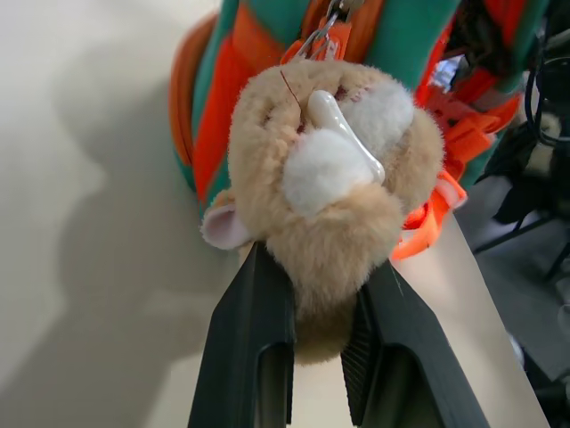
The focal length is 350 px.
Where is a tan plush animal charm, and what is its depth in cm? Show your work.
Location: (335, 155)
Edge pixels: (229, 153), (394, 247)
Span in pixels = √((394 − 229)² + (247 − 153)²) = 190 px
Actual span ≈ 4.0 cm
Depth = focal length × actual span ÷ span in pixels = 350 × 4.0 ÷ 190 = 7.4 cm
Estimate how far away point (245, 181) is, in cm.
7.5
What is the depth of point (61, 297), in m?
0.136
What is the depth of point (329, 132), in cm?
7.4
